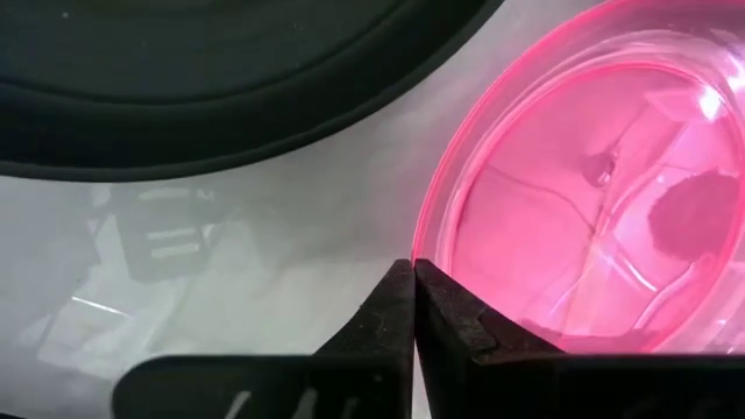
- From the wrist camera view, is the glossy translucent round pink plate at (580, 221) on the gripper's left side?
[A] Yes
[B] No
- [B]
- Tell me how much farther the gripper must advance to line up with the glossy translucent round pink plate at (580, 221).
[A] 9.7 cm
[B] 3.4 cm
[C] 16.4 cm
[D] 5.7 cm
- [B]
